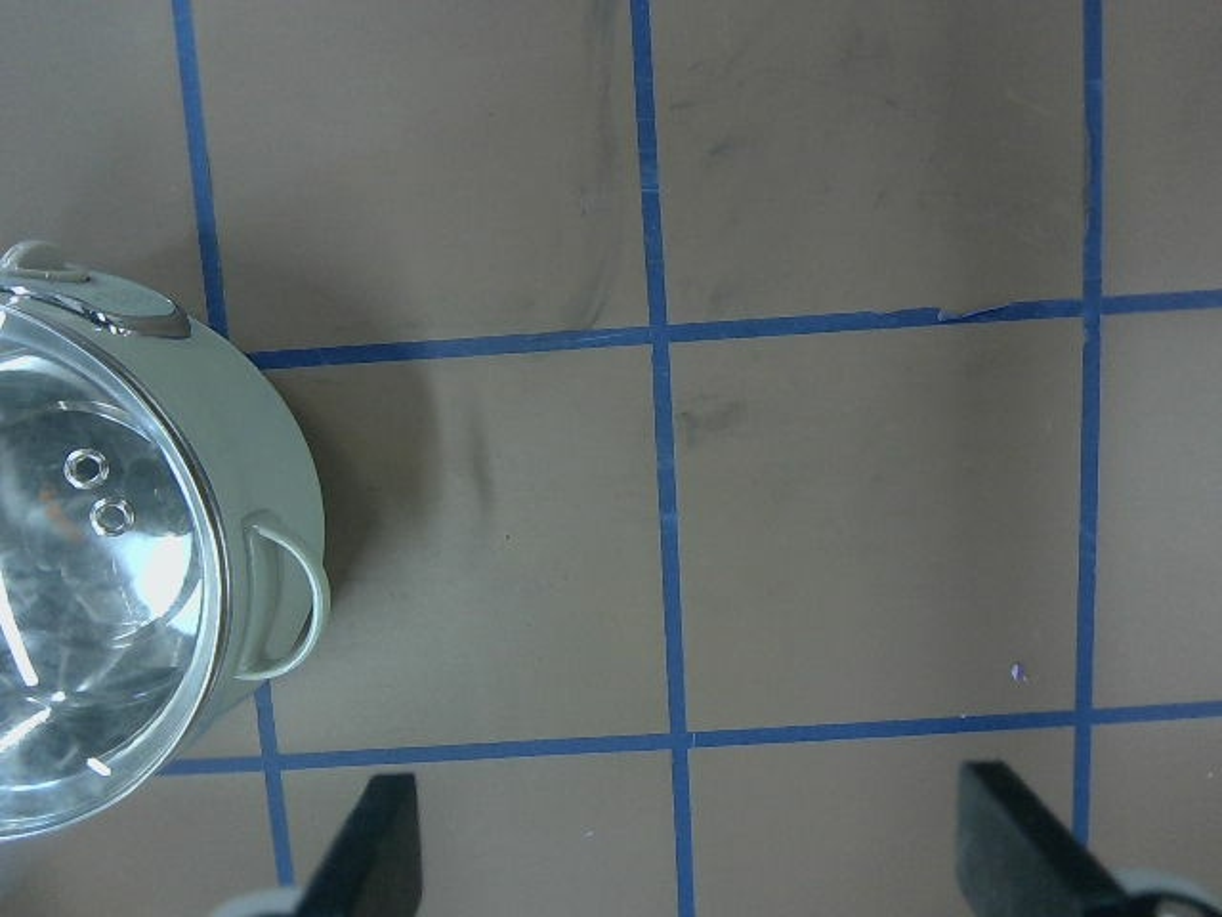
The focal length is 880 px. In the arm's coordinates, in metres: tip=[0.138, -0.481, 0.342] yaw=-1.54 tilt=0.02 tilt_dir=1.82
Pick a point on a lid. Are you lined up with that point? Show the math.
Lid: pixel (107, 535)
Spot straight below the gripper: (652, 501)
Offset right in the image ≈ -0.274 m
Offset up in the image ≈ -0.005 m
Image right, in the arm's axes = (cos(yaw), sin(yaw)) = (cos(-1.54), sin(-1.54)) = (0.031, -1.000)
Image up, in the arm's axes = (-sin(yaw), cos(yaw)) = (1.000, 0.031)
Move = offset right × image right + offset up × image up = -0.274 × (0.031, -1.000) + (-0.005) × (1.000, 0.031) = (-0.013, 0.274) m
New position = tip + move = (0.138, -0.481) + (-0.013, 0.274) = (0.125, -0.207) m
Length of the move = √((-0.013)² + 0.274²) = 0.274 m
Lined up (within 0.02 m)? 0.274 ≥ 0.02, so no
